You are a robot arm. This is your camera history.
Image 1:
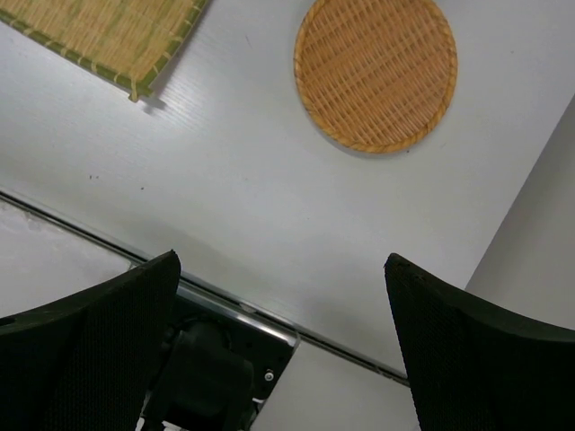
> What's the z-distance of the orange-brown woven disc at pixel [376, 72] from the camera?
About 14.7 inches
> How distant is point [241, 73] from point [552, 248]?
About 14.9 inches
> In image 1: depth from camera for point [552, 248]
About 14.8 inches
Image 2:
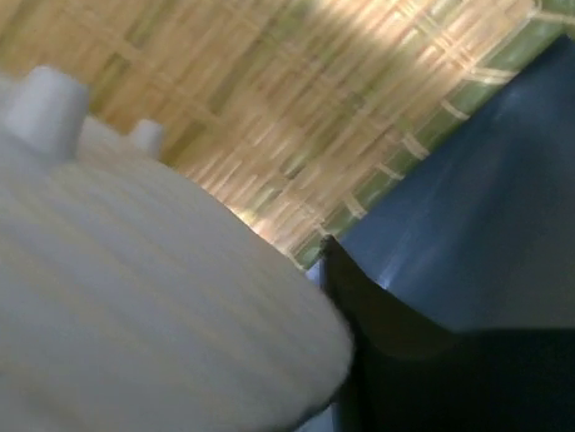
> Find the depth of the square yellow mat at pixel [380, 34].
About 5.7 inches
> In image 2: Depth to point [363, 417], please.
About 3.1 inches
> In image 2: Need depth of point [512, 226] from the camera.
About 6.0 inches
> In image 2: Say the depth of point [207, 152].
About 6.5 inches
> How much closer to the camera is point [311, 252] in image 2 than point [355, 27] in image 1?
7.2 inches
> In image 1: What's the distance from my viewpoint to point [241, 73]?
About 14.3 inches
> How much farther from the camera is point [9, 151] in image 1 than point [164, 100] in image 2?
7.1 inches
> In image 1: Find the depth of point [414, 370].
About 4.3 inches
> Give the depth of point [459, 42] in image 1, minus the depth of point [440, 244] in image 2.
8.6 inches
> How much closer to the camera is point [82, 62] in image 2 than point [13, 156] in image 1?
7.3 inches
